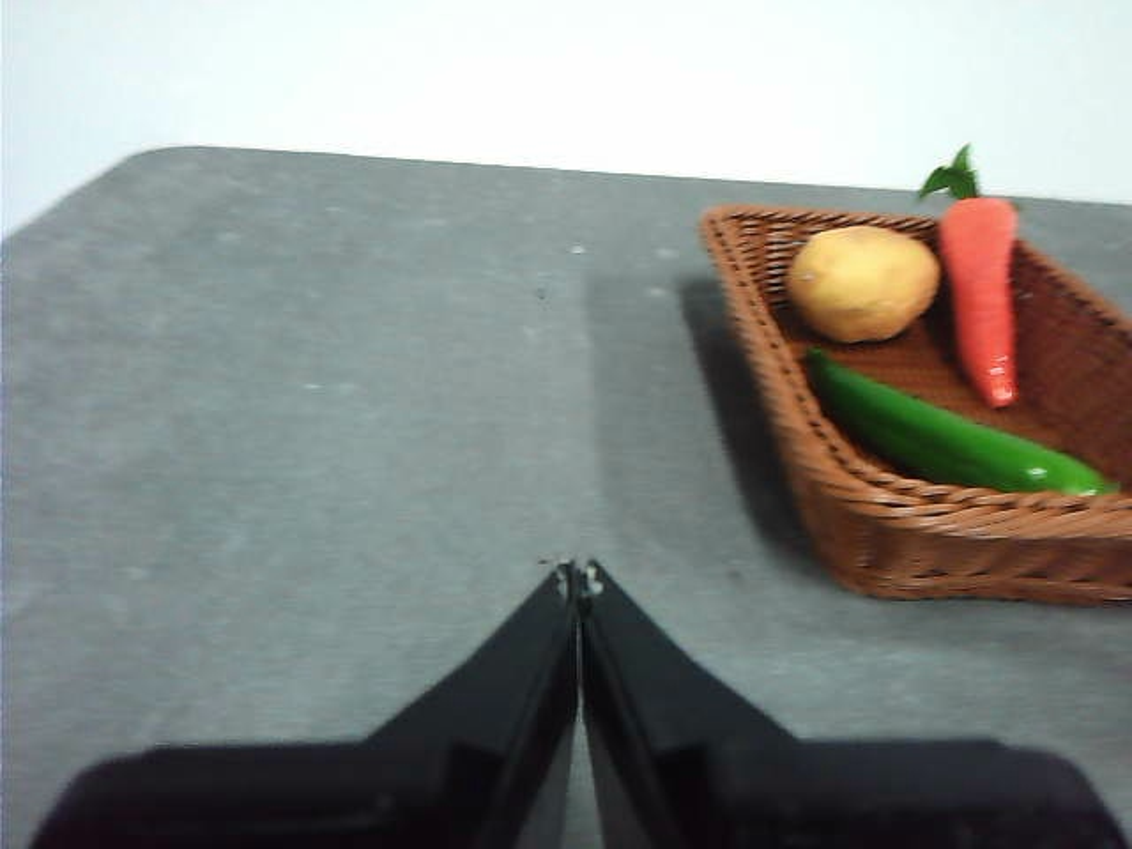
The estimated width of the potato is 8 cm.
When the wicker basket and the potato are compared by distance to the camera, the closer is the wicker basket.
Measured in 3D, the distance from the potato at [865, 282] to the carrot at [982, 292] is 7 cm.
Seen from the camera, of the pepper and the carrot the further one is the carrot.
